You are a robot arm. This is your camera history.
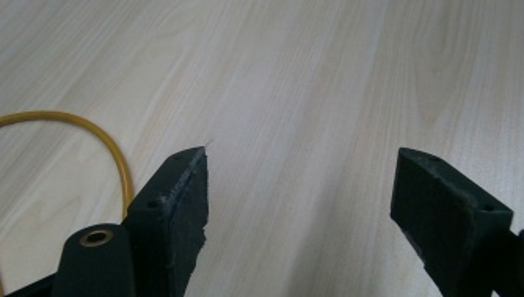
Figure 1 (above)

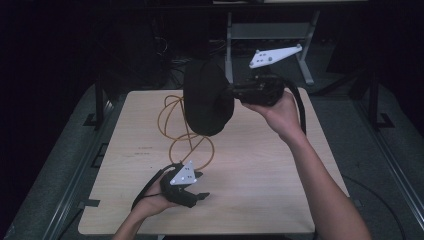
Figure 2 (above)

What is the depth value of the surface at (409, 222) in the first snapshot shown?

approx. 9.3 cm

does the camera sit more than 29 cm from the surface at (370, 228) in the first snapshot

no

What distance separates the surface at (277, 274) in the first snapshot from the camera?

approx. 15.6 cm

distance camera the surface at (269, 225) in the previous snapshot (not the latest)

approx. 16.7 cm

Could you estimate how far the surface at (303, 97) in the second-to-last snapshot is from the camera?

approx. 20.3 cm

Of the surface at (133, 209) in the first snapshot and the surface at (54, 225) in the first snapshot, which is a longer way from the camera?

the surface at (54, 225) in the first snapshot

